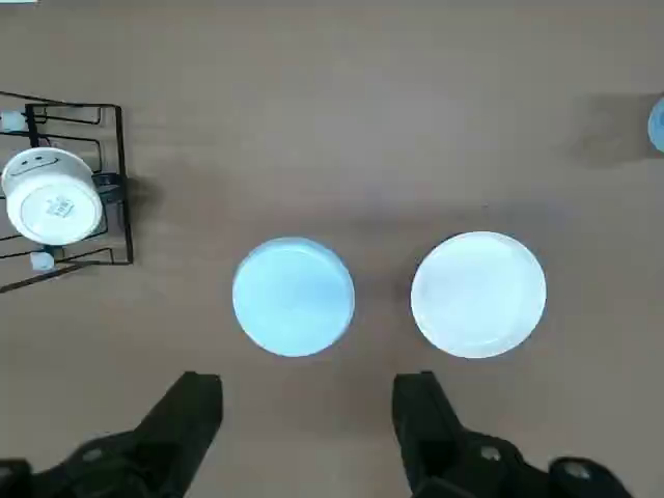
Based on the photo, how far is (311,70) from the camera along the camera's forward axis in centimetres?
52.9

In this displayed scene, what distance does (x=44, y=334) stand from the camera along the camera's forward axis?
0.638m

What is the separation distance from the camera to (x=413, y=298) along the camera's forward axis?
22.31 inches

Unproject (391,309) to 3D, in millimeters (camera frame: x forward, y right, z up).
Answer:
(589, 83, -83)

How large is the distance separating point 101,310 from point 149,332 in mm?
83

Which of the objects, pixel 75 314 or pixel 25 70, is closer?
pixel 25 70

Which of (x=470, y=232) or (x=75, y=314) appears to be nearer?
(x=470, y=232)

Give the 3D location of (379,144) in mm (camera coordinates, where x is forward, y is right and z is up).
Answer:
(542, 59, 147)

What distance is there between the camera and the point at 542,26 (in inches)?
19.66

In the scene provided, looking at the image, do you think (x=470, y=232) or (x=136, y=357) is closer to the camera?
(x=470, y=232)

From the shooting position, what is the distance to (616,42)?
1.633ft

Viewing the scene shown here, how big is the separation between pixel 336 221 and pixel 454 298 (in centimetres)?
20.1

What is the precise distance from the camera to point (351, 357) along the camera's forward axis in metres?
0.609

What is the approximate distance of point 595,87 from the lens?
510 millimetres

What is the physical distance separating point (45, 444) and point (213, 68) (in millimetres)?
681

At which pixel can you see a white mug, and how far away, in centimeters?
(55, 195), 43.3 centimeters

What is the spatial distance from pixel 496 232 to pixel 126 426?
662mm

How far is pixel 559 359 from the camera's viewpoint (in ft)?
1.928
